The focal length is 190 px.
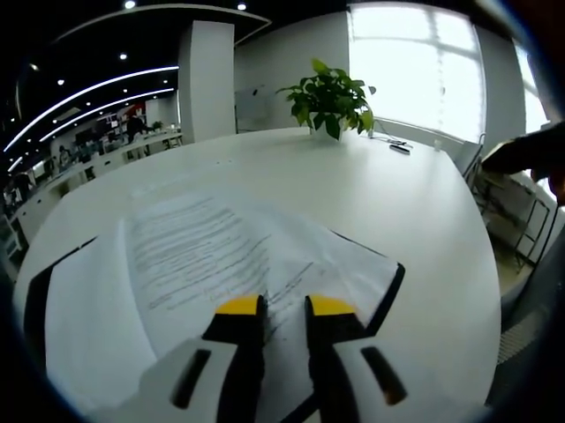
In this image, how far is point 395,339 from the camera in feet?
0.298

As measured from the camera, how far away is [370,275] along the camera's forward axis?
13.3 centimetres

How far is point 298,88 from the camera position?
670 mm

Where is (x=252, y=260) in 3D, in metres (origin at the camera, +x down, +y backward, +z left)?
(0.042, -0.153, 0.028)

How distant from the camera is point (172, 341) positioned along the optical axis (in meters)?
0.082

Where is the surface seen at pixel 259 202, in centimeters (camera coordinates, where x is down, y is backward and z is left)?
(-1.2, -25.0, 3.3)

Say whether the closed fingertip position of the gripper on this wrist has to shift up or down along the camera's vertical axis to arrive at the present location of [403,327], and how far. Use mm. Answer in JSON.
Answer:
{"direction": "down", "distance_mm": 29}

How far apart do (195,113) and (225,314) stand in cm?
280.2

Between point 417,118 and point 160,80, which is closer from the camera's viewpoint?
point 417,118

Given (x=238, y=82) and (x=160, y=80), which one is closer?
(x=238, y=82)

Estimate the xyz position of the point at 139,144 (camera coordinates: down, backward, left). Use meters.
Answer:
(-0.836, -1.671, 1.793)

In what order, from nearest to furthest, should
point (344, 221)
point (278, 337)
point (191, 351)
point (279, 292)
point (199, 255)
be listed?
point (191, 351) → point (278, 337) → point (279, 292) → point (199, 255) → point (344, 221)

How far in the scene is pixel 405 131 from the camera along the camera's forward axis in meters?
1.681

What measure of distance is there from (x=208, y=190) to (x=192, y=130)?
2548mm

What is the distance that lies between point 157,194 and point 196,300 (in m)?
0.284

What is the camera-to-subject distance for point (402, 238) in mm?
188

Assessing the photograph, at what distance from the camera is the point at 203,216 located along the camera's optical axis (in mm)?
216

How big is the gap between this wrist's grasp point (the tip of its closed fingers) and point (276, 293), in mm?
12

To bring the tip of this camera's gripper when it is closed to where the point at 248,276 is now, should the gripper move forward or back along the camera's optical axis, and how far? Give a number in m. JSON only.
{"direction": "forward", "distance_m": 0.022}

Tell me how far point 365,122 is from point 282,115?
2378 mm

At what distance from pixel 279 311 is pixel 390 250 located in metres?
0.135

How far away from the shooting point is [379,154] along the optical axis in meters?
0.588

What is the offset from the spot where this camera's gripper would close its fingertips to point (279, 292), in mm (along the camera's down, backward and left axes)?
(-1, -8, 7)

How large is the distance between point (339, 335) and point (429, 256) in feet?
0.556

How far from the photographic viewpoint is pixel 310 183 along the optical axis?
0.325 metres

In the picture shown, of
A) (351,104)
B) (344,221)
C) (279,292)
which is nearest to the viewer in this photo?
(279,292)

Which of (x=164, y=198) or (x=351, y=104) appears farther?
(x=351, y=104)
